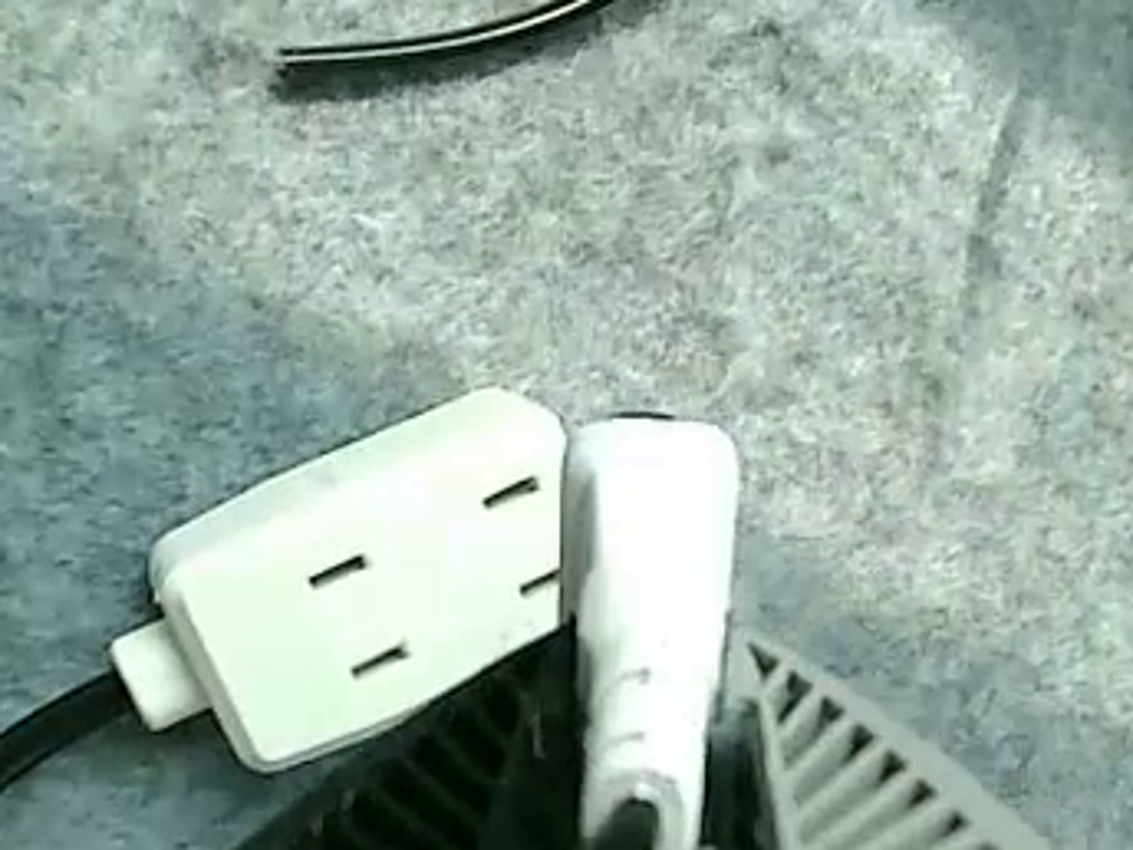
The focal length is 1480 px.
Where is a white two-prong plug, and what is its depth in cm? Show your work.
Pixel: (650, 574)
Edge pixels: (578, 643), (726, 652)
Size in pixels = √((726 − 578)² + (652 − 643)²) = 148 px
Physical size ≈ 1.2 cm
Depth = focal length × physical size / size in pixels = 1480 × 1.2 / 148 = 12.0 cm
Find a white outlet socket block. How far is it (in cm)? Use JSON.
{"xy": [370, 574], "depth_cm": 17.3}
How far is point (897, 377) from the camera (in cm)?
22.5
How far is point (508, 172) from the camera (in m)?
0.192
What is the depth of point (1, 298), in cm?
16.2
